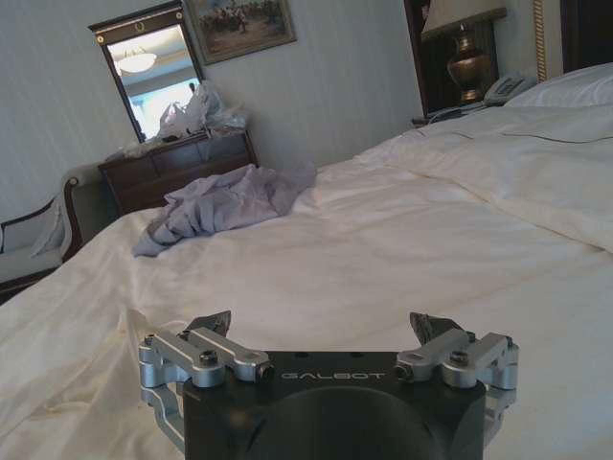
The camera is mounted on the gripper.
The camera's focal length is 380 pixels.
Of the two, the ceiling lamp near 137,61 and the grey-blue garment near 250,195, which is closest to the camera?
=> The grey-blue garment
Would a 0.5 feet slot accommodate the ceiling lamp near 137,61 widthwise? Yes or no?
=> No
